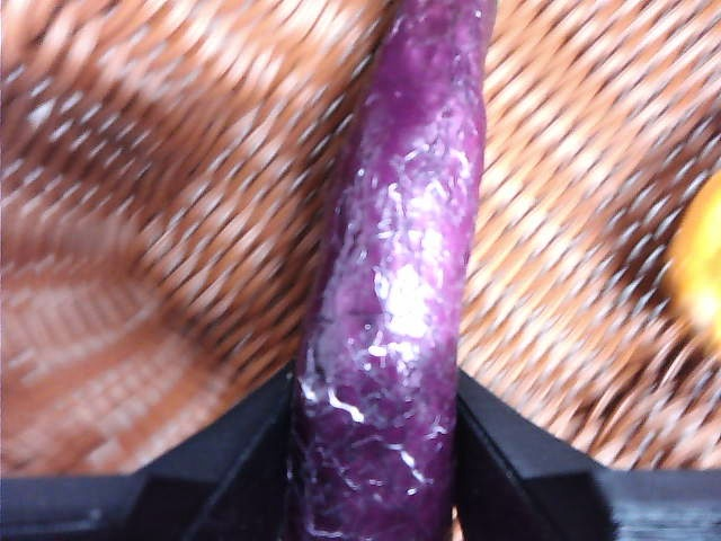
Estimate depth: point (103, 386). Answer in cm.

Approx. 14.5 centimeters

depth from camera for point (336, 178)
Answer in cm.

Approx. 11.2 centimeters

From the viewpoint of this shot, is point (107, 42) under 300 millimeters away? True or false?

True

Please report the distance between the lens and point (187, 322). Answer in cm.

Approx. 16.8 centimeters

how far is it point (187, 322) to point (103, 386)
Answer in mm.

Approx. 32 millimeters

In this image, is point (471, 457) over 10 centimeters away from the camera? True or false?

False

